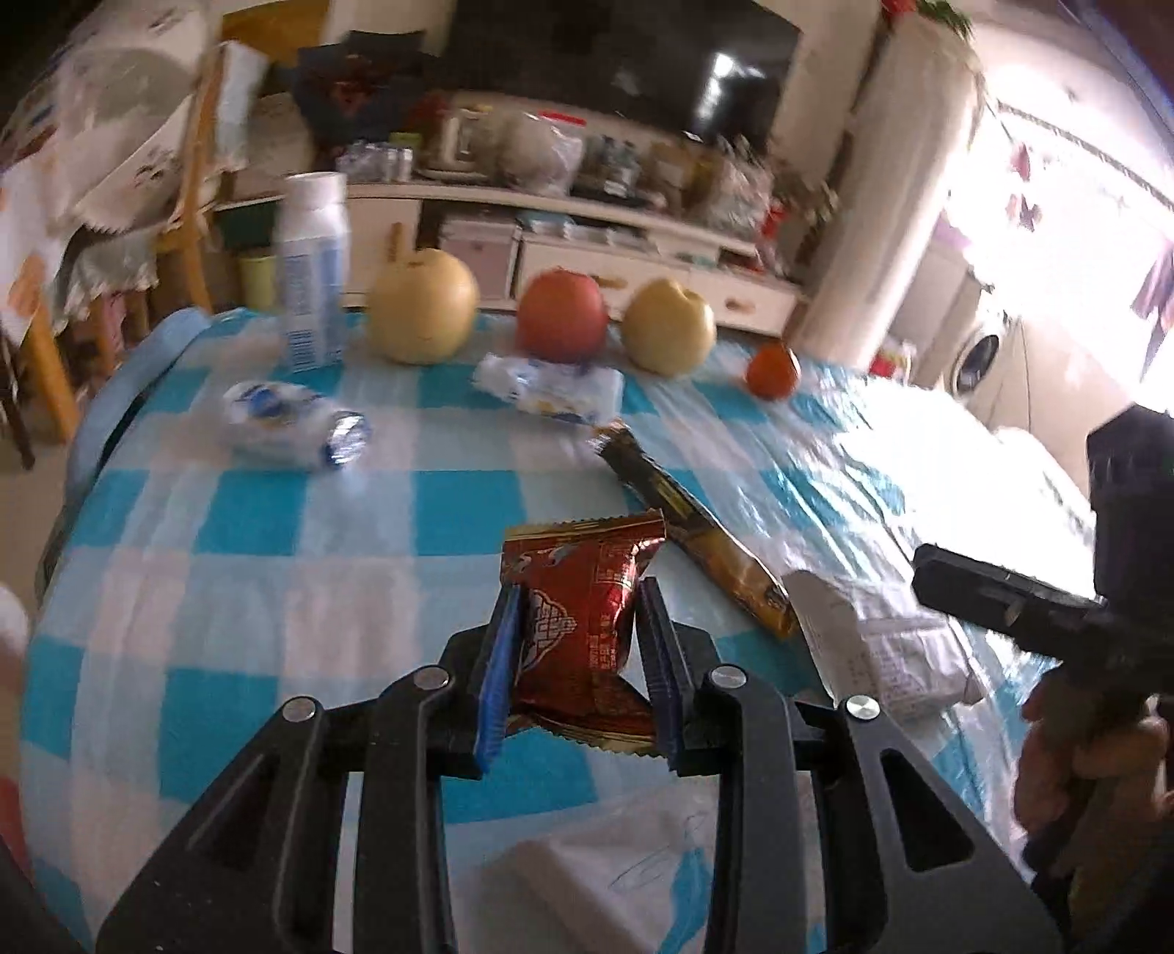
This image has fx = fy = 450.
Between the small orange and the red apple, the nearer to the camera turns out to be the red apple.
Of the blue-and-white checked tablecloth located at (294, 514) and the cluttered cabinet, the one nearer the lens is the blue-and-white checked tablecloth.
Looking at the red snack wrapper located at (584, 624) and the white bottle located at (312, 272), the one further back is the white bottle.
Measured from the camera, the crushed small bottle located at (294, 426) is 19.8 cm away.
